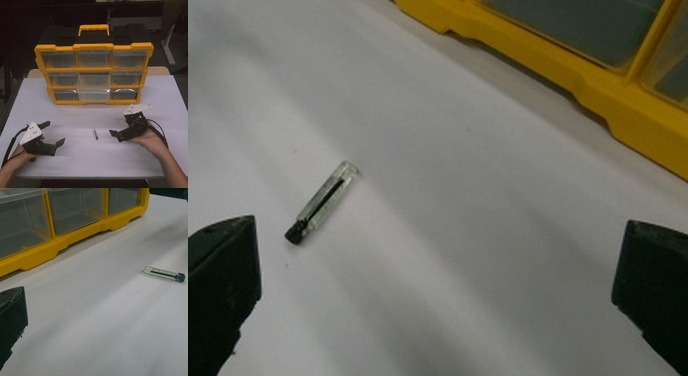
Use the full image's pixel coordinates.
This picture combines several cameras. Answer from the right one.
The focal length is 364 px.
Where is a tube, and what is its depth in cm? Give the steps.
Position in the image: (322, 203)
Edges: (292, 243), (352, 165)
Size in pixels = √((352 - 292)² + (243 - 165)²) = 98 px
Real size ≈ 5.4 cm
Distance from the camera = focal length · real size / size in pixels = 364 · 5.4 / 98 = 20.1 cm
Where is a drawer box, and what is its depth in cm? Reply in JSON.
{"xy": [630, 100], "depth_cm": 18.2}
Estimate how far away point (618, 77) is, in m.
0.189
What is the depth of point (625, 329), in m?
0.147
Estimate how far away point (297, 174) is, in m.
0.213
